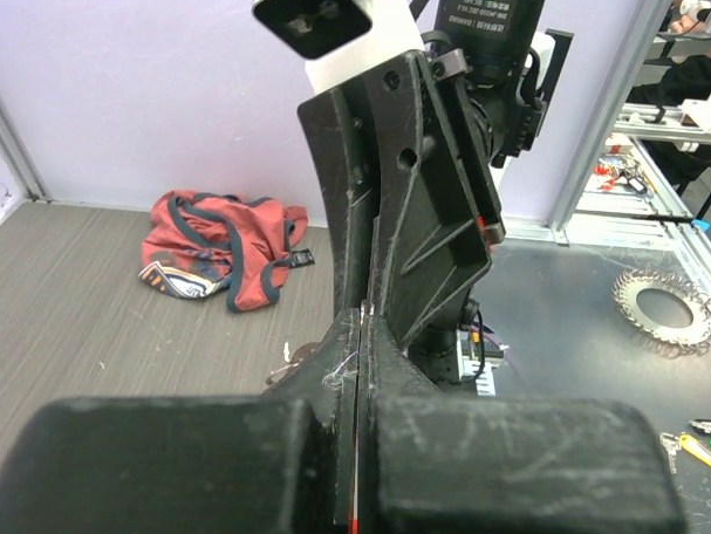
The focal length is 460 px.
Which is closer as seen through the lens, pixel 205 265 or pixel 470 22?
pixel 470 22

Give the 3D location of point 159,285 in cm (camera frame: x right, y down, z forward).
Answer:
(-30.2, 2.8, 71.2)

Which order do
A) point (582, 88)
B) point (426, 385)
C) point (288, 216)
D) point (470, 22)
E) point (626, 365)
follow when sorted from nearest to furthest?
point (426, 385)
point (470, 22)
point (626, 365)
point (582, 88)
point (288, 216)

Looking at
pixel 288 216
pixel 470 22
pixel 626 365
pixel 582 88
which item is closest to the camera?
pixel 470 22

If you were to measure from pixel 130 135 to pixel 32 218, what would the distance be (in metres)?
0.24

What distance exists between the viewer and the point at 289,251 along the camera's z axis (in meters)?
0.77

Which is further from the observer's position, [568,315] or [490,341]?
[568,315]

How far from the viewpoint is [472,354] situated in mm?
652

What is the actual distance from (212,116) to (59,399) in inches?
19.07

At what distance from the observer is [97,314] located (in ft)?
2.23

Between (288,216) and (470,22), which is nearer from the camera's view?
(470,22)

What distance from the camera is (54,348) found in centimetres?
63.4

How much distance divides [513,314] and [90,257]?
27.37 inches

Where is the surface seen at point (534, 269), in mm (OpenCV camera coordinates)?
(310, 5, 786)

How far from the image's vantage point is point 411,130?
180mm

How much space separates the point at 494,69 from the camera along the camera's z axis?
252mm

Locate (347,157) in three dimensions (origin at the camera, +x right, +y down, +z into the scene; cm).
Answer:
(-0.4, -4.7, 19.9)

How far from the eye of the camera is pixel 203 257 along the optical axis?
2.385 feet

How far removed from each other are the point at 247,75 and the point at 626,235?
741mm

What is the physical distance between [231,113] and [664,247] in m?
0.82

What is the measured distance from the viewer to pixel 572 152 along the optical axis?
2.525ft

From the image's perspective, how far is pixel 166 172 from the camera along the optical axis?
2.821ft

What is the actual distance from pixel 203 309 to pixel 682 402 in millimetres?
690
